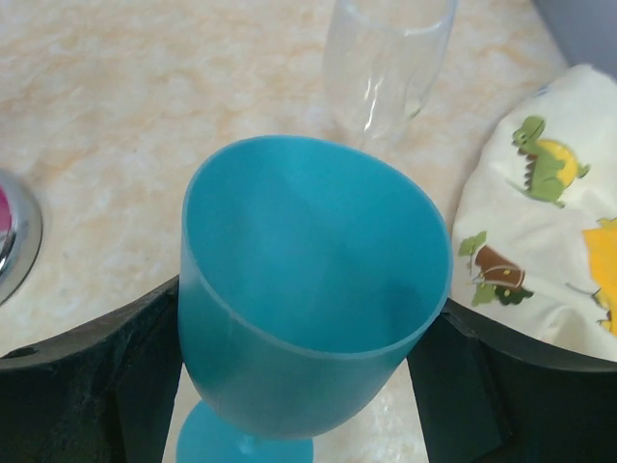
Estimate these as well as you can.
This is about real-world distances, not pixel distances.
From the spot at pixel 342,153 to the spot at pixel 423,257 it is 0.047 m.
Of the spot at pixel 169,177 and the spot at pixel 423,257, the one nearer the lens is the spot at pixel 423,257.
The camera is separated from the spot at pixel 93,103 by 0.366 m.
